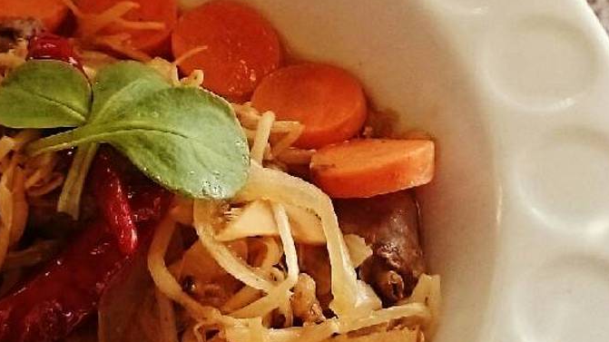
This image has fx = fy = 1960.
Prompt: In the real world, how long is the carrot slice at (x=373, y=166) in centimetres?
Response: 2.9 cm.

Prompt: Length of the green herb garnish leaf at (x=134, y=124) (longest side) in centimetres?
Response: 5.6 cm.

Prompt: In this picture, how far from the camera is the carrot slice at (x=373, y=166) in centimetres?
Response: 45.1 cm.

